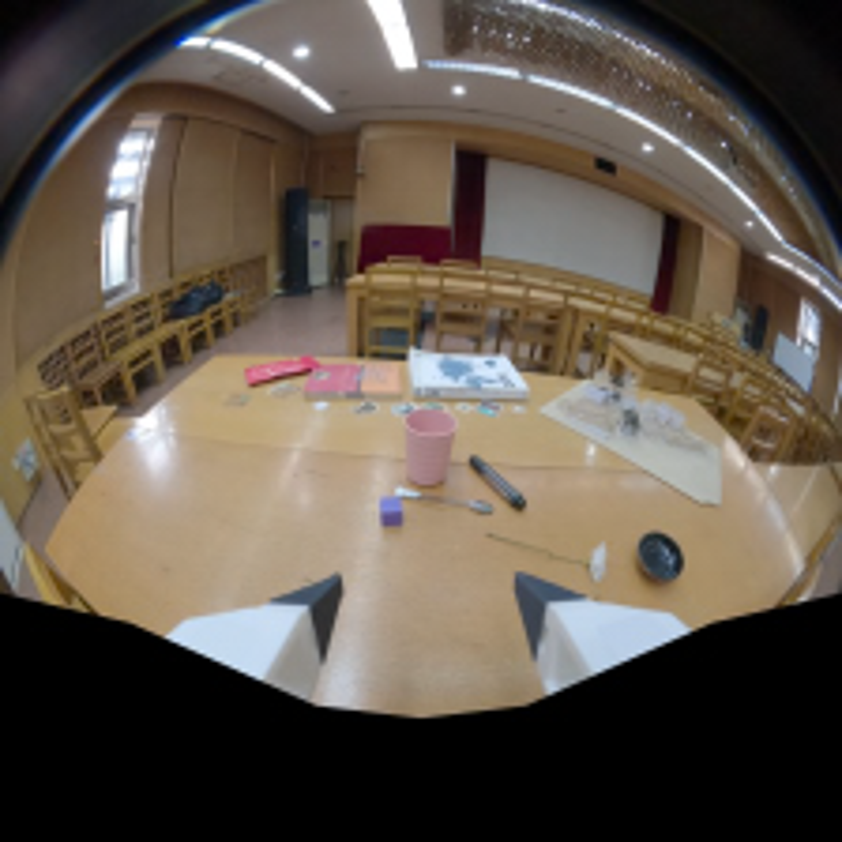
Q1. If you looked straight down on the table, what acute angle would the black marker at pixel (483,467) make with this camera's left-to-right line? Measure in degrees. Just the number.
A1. 58

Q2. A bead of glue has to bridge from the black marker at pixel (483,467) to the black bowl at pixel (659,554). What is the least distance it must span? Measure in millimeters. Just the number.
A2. 195

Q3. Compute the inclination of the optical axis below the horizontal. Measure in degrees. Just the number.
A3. 32

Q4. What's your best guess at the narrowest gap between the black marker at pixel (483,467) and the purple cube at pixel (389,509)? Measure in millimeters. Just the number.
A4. 152

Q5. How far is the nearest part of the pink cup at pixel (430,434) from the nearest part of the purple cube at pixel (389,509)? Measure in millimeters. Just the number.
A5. 65

